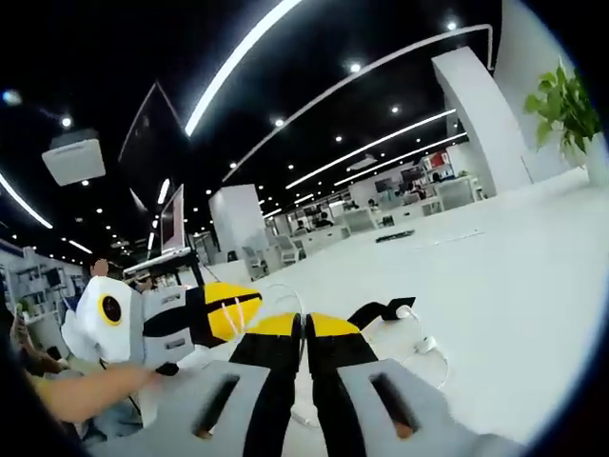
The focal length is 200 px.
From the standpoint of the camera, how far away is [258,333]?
3.33 inches

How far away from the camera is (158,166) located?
677mm

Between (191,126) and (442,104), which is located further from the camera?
(442,104)

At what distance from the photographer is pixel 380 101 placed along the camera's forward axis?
2.939 m

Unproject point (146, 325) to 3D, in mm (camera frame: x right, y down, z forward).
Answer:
(-152, 96, 133)

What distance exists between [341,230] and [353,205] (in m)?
2.545

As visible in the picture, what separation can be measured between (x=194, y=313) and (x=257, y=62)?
8.620 ft

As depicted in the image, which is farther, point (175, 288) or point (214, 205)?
point (214, 205)

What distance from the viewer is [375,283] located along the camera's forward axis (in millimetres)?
341

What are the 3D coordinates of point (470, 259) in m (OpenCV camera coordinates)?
(0.285, 0.056, 0.251)

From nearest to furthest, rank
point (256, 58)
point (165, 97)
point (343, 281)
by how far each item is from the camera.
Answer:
point (343, 281), point (165, 97), point (256, 58)

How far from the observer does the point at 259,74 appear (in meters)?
1.975

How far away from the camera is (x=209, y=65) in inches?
57.43

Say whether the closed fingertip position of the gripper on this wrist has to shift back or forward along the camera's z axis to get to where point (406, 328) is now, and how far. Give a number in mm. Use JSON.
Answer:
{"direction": "forward", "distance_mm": 45}

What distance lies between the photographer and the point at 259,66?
183.0 cm

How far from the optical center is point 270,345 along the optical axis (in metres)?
0.075

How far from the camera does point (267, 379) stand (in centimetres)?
5.2

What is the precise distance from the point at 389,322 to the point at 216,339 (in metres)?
0.187

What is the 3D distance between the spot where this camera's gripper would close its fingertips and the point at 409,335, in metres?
0.115

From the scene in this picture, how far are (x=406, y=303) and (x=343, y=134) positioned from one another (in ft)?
14.556

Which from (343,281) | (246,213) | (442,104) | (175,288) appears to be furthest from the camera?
(246,213)

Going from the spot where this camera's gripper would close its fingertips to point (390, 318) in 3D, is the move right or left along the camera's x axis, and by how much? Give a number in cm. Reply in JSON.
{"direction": "right", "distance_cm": 8.9}

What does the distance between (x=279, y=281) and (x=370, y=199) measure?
188.90 inches

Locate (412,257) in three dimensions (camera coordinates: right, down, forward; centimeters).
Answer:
(24.7, 7.0, 40.3)

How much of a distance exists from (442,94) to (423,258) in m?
4.131

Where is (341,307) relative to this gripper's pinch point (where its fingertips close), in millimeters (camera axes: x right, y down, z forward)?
(48, 70, 164)
